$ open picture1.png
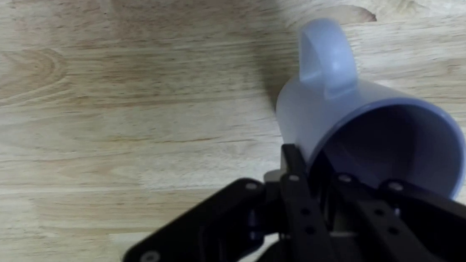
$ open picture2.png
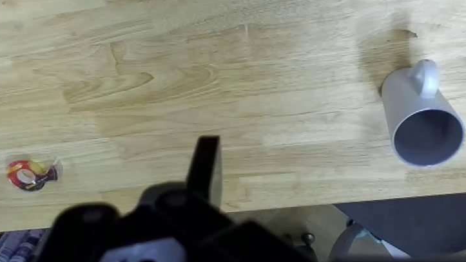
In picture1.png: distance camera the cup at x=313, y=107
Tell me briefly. 166 millimeters from the camera.
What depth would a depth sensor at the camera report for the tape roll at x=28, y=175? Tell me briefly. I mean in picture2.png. The depth is 801 millimeters.
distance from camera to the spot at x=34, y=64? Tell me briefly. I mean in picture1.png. Looks like 290 millimeters.
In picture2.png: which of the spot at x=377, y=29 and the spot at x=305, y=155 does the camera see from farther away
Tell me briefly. The spot at x=305, y=155 is more distant.
